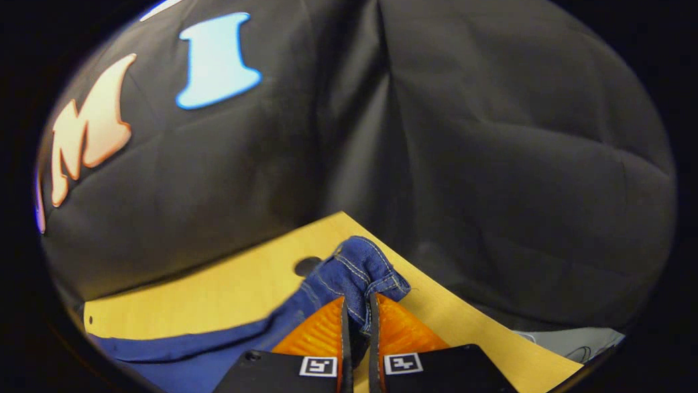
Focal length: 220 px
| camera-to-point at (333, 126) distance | 20.0 inches |
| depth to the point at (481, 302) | 24.9 inches |
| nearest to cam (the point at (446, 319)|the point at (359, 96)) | the point at (446, 319) |
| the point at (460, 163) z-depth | 21.5 inches |
